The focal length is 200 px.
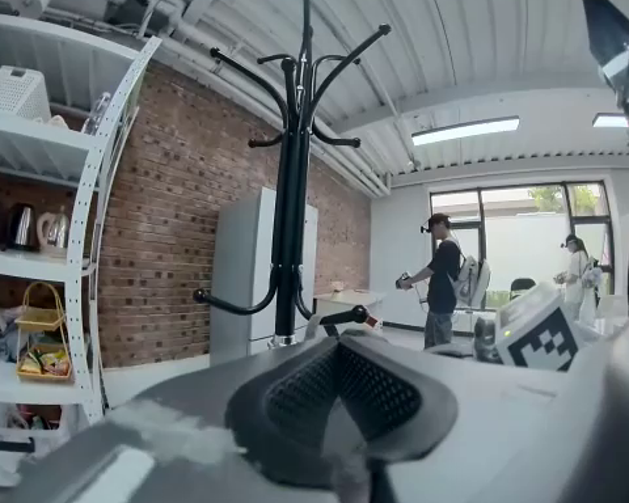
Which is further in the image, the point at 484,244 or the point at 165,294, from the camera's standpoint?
the point at 484,244

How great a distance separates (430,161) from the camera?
2.741m

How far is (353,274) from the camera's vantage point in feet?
10.105

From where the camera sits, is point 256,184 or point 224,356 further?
point 256,184

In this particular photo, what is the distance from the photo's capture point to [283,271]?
295 mm

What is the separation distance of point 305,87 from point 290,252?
317 millimetres

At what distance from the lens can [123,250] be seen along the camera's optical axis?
87.0cm

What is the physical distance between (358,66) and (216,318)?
2.308m

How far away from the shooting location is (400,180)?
10.708ft

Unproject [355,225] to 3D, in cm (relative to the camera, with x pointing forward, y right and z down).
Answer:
(315.2, 67.1, -40.9)

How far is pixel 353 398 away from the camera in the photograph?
0.085 metres

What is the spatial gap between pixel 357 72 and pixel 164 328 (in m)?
2.544

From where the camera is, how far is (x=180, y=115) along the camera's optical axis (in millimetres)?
1041

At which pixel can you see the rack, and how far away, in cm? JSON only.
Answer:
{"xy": [295, 160], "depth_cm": 30.1}

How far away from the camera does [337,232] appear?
268.4 cm

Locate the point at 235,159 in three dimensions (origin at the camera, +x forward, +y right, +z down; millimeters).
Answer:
(1444, -651, -758)

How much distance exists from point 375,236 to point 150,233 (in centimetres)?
342.0

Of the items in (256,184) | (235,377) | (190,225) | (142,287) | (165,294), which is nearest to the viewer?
(235,377)
